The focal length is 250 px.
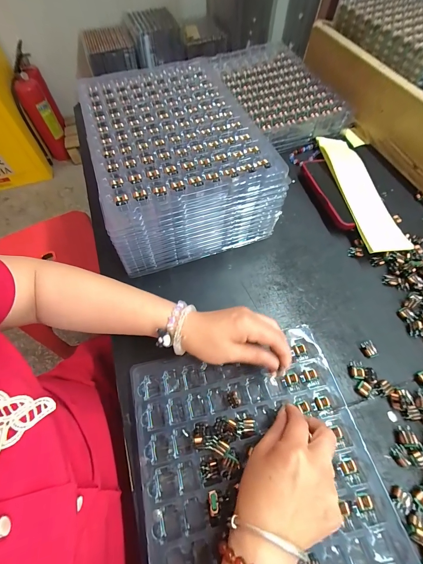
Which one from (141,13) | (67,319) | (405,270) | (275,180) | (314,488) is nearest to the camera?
(314,488)

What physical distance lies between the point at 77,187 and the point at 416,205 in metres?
1.704

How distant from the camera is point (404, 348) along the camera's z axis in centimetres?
34.4

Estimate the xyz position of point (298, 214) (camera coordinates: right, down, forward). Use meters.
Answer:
(0.153, -0.122, 0.452)

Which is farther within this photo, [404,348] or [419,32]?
[419,32]

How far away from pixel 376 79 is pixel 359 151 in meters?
0.119

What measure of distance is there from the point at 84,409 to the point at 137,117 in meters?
0.429

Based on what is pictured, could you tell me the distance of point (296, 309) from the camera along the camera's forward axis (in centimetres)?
36.8

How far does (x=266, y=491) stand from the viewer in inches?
8.20

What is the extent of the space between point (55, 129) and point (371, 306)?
1.958 metres

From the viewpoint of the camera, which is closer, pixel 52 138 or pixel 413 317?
pixel 413 317

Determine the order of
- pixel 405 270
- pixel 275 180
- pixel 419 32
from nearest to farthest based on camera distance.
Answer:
pixel 275 180
pixel 405 270
pixel 419 32

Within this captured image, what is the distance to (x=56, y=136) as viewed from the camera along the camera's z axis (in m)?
1.510

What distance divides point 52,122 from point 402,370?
6.618 feet

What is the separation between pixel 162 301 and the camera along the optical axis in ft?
0.967

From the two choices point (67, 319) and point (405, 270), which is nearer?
point (67, 319)

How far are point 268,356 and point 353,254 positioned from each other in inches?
9.79

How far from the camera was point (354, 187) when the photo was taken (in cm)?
46.5

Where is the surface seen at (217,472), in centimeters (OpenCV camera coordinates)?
(0.5, 19.9, 26.5)

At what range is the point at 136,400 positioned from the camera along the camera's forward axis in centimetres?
30.1

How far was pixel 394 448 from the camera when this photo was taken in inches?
11.31

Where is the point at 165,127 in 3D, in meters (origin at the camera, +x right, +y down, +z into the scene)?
(-0.070, -0.232, 0.367)

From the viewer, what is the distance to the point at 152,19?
1.438 metres
